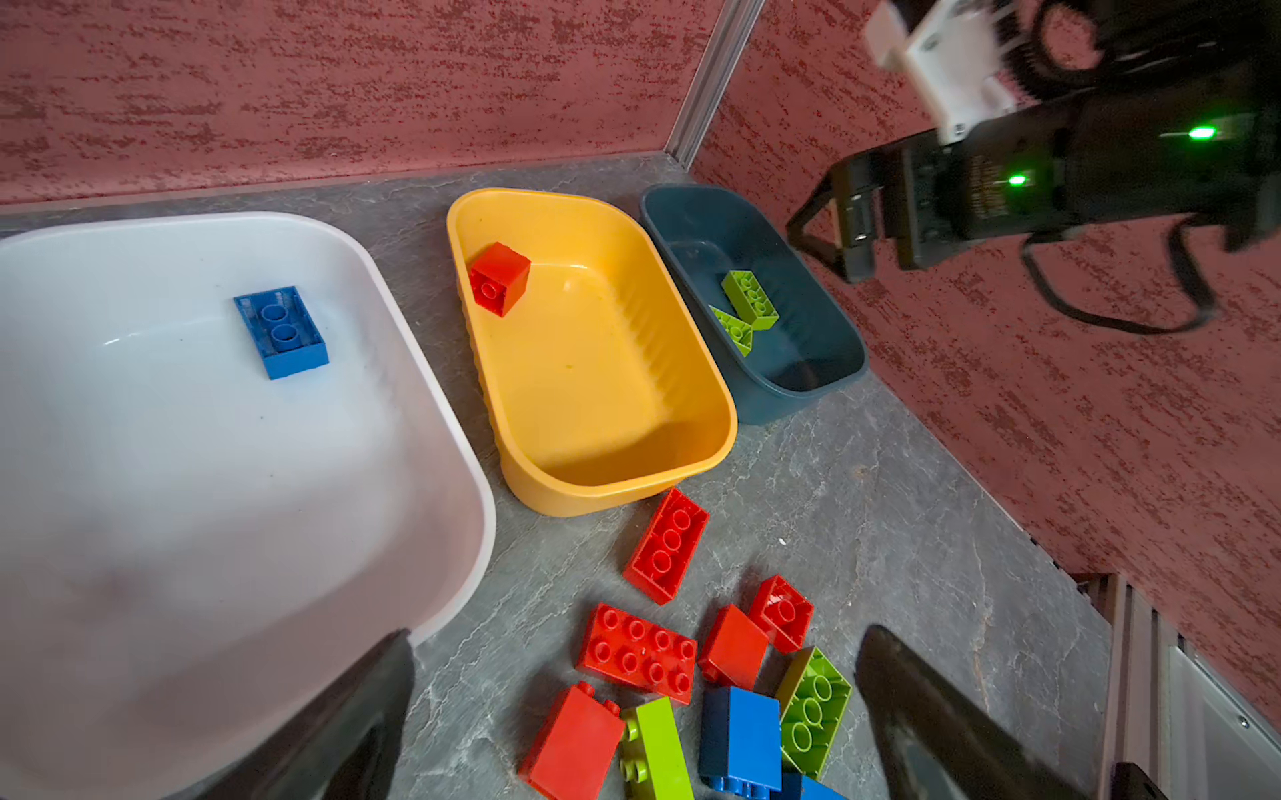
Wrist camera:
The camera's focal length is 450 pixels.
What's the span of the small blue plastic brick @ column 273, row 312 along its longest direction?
From one end to the other, the small blue plastic brick @ column 273, row 312 is roughly 0.054 metres.
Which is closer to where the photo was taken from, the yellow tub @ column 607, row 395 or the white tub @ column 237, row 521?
The nearer to the camera, of the yellow tub @ column 607, row 395 and the white tub @ column 237, row 521, is the white tub.
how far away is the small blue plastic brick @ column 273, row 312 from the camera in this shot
From the viewpoint of this photo, the small blue plastic brick @ column 273, row 312 is 0.277 metres away.
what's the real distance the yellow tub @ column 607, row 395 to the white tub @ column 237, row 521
The yellow tub @ column 607, row 395 and the white tub @ column 237, row 521 sit about 0.232 metres from each other.
